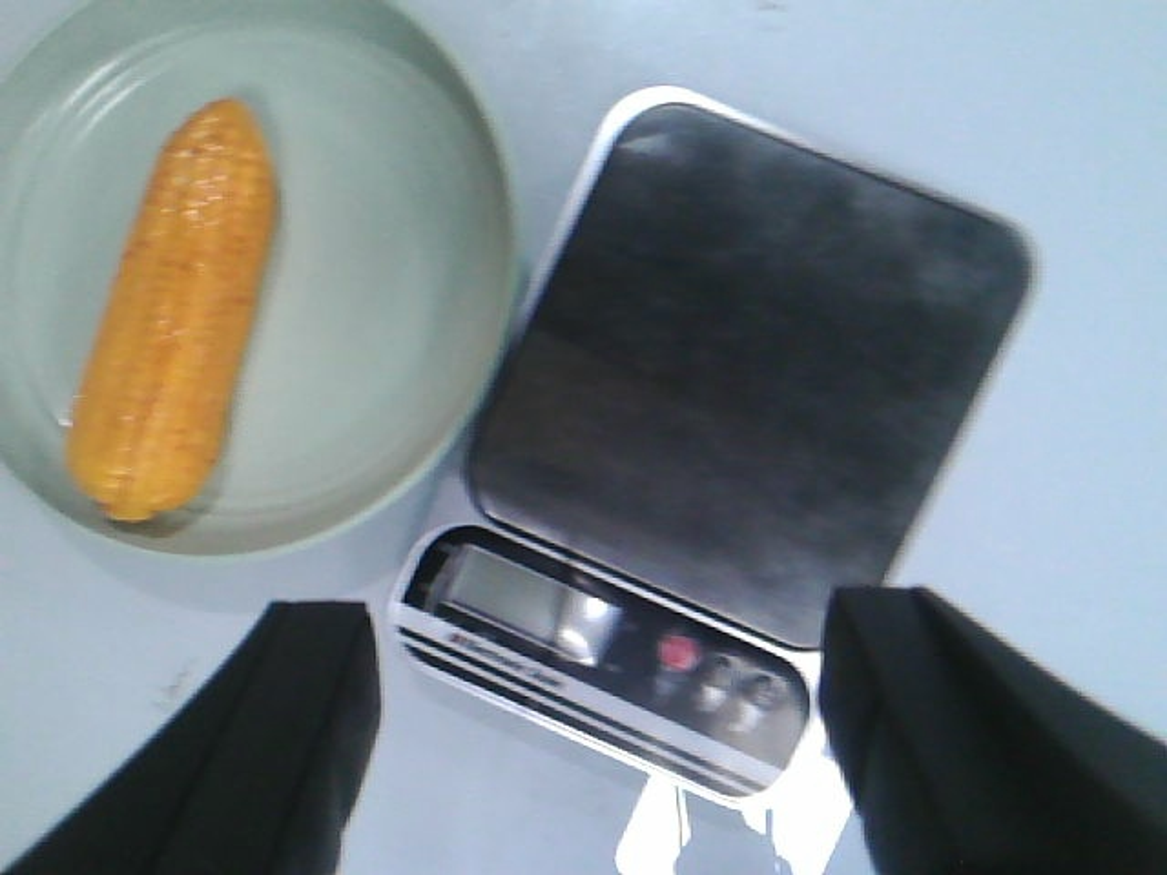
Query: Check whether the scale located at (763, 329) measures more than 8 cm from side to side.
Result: yes
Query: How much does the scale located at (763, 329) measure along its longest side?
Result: 20 cm
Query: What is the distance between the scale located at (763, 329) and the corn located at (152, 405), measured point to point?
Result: 19 cm
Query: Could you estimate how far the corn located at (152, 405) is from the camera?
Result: 28 cm
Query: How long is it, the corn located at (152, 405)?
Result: 14 cm
